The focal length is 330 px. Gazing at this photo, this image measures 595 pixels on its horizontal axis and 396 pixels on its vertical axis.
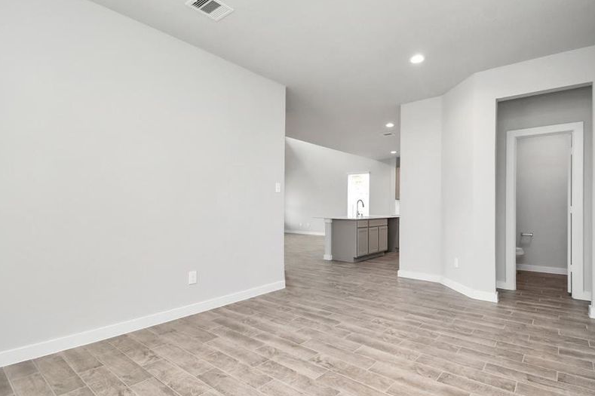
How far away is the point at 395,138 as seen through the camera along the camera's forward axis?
7.85 m

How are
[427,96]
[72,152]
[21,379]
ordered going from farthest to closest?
[427,96] → [72,152] → [21,379]

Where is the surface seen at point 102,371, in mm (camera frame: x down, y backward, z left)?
(1168, -2265, 1304)

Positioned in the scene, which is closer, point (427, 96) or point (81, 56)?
point (81, 56)

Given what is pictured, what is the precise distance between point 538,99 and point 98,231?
17.2ft

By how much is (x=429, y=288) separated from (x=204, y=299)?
9.84ft

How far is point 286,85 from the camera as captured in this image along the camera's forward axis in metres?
4.57

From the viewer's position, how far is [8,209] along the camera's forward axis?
95.2 inches

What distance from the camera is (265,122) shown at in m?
4.33

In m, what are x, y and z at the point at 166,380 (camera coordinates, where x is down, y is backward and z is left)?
(1.16, -2.13, 0.83)

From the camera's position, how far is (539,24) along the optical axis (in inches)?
116

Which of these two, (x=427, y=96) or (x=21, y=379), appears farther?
(x=427, y=96)

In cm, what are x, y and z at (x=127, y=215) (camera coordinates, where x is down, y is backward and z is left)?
(16, -301, 151)

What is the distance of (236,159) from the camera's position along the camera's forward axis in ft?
13.0

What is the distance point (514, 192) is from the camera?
4304mm

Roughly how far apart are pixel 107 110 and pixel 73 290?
4.94 ft

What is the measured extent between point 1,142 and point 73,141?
1.40 feet

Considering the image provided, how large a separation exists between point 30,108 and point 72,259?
3.85 feet

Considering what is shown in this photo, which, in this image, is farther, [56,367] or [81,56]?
[81,56]

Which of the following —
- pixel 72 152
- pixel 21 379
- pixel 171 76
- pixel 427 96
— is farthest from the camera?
pixel 427 96

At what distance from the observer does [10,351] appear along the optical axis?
2.39 m

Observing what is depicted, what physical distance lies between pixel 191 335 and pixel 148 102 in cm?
216

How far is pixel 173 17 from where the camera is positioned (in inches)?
119
